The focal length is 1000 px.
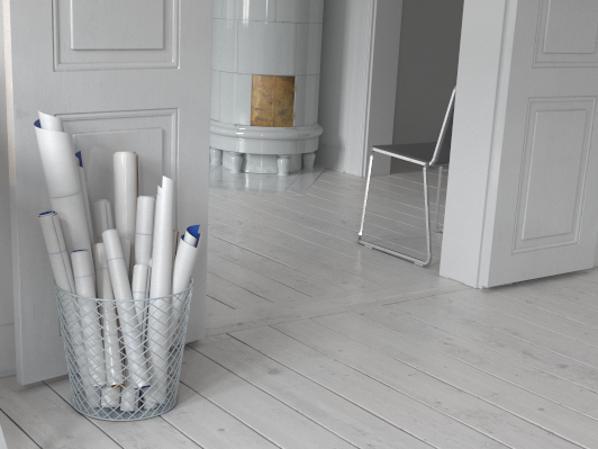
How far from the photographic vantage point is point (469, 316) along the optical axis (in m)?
3.68

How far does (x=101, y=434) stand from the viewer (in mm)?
2538

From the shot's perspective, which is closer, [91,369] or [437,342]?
[91,369]

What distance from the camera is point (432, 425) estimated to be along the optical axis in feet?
8.84

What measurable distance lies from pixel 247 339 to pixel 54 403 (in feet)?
2.57

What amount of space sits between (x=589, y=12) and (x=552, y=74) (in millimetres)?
298

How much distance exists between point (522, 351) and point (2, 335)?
5.50 ft

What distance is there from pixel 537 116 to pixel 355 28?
2.67 metres

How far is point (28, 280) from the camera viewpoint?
273 centimetres

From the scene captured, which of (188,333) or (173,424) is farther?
(188,333)

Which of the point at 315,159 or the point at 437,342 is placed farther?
the point at 315,159

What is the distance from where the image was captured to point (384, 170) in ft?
21.7

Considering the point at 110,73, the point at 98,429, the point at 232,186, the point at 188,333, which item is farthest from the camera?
the point at 232,186

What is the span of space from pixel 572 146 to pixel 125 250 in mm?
2142

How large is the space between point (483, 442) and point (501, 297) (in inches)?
55.1

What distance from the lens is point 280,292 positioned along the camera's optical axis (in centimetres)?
388

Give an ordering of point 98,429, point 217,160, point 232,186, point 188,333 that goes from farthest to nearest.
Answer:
1. point 217,160
2. point 232,186
3. point 188,333
4. point 98,429

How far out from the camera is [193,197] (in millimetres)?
3091

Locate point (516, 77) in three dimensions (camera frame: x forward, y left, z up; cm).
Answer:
(383, -82, 56)

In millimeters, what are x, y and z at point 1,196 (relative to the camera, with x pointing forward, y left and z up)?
(2794, 830, 77)

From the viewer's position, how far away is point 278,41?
20.2 ft

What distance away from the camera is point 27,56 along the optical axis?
261cm

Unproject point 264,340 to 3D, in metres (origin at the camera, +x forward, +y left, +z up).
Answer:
(3.31, 0.11, -0.39)
